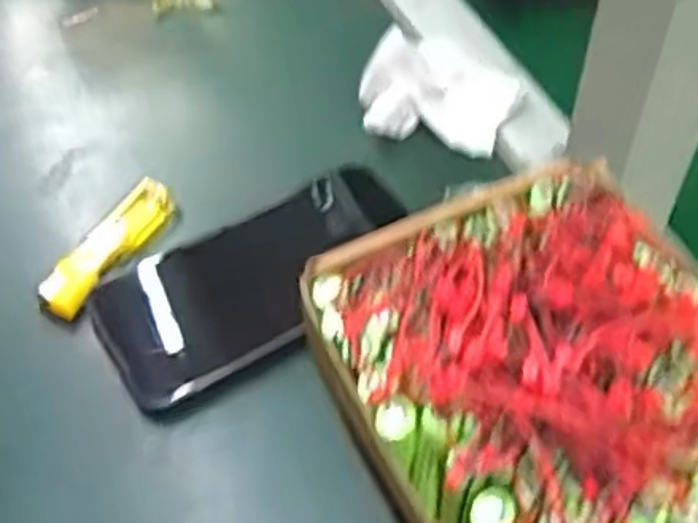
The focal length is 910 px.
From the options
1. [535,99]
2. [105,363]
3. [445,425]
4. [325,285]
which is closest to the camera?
[445,425]

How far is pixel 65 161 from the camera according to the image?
46.3 cm

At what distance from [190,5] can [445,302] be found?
31.0 cm

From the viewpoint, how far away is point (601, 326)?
307 mm

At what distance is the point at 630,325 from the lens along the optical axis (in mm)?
307

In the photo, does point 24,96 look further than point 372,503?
Yes

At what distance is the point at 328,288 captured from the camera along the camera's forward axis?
350 mm

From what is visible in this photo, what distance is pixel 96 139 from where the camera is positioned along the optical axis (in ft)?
1.563

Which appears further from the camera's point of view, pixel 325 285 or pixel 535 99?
pixel 535 99

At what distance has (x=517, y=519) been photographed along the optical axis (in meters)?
0.297

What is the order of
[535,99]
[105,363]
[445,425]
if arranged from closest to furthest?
[445,425] < [105,363] < [535,99]

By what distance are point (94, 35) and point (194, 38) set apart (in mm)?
59

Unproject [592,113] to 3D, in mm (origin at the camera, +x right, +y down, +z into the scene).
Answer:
(105, -64, 387)

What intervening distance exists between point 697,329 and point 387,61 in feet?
0.687

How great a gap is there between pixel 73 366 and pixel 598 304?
223 millimetres

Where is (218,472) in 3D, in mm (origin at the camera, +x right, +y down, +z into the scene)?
(-51, 83, 361)

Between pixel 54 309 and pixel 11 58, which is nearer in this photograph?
pixel 54 309

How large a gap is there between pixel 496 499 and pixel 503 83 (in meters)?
0.249

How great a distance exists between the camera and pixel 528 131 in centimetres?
48.5

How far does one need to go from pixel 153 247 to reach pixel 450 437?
0.184 m

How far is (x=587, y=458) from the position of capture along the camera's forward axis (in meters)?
0.287

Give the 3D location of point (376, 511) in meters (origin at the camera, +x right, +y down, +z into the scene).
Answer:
(0.010, 0.091, 0.332)

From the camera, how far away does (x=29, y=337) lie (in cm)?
40.3
